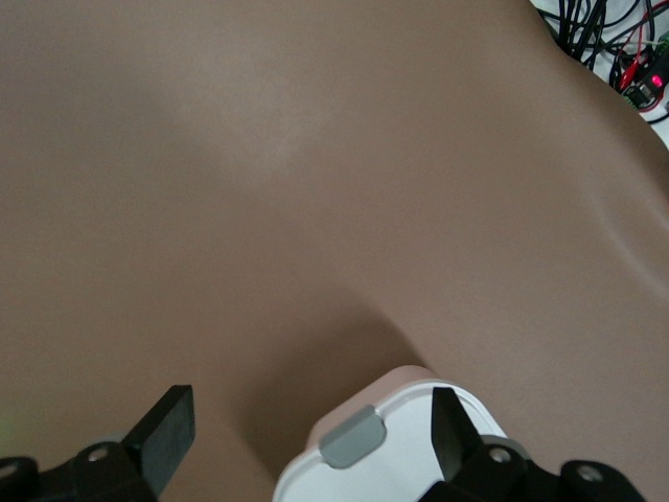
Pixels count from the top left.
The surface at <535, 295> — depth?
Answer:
52.9cm
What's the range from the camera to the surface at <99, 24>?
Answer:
51.5cm
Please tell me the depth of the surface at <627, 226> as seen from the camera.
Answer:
52.2cm
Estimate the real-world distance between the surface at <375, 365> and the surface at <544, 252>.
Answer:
26.5cm
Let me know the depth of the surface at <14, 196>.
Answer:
52.5cm
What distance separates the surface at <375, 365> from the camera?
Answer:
53.4cm
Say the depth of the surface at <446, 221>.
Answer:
52.5cm
